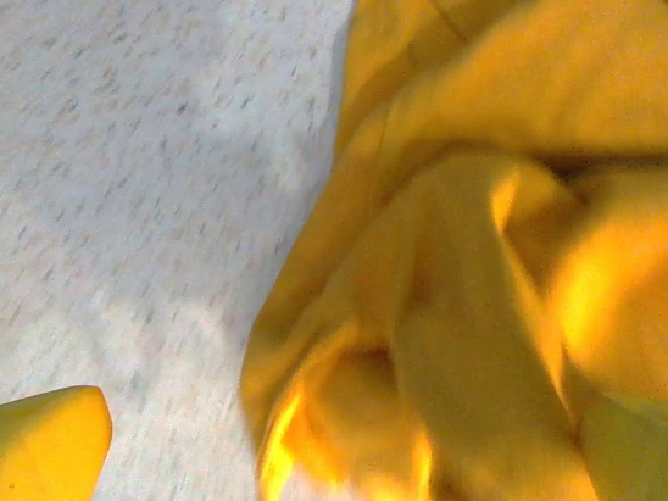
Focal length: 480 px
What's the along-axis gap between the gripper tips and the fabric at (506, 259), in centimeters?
3.6cm.

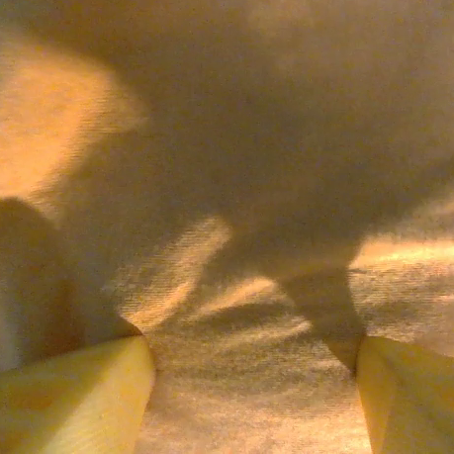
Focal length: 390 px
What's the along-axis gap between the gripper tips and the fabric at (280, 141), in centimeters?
0.7cm.

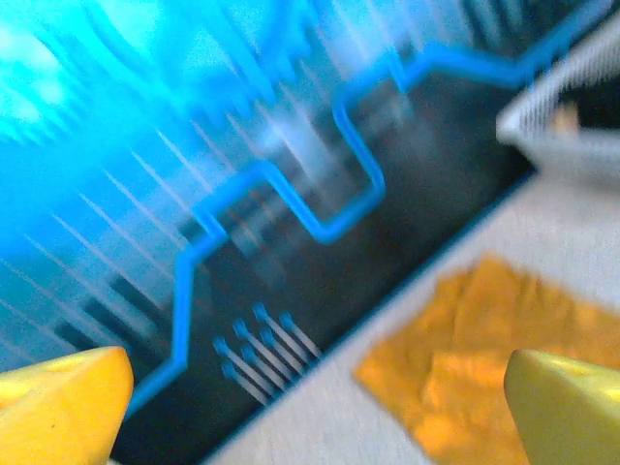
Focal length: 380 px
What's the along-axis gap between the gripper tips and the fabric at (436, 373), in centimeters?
24.0cm.

